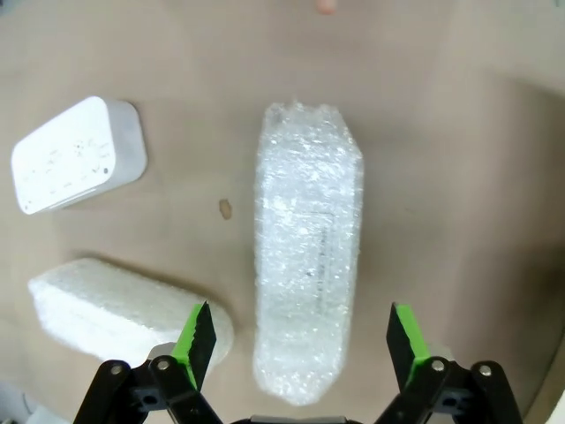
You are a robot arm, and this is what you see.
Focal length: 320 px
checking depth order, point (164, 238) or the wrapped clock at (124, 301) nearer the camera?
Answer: wrapped clock at (124, 301)
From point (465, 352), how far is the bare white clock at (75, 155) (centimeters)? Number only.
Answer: 36.4
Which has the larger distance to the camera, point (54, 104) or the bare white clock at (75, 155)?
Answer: point (54, 104)
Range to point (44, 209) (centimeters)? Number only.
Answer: 22.9
